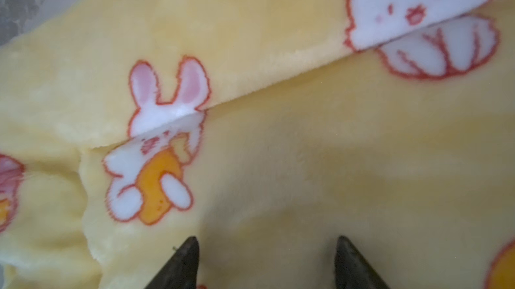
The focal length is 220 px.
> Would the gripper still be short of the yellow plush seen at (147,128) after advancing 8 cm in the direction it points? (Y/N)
N
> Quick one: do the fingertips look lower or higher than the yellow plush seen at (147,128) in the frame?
lower
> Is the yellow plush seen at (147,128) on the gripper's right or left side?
left
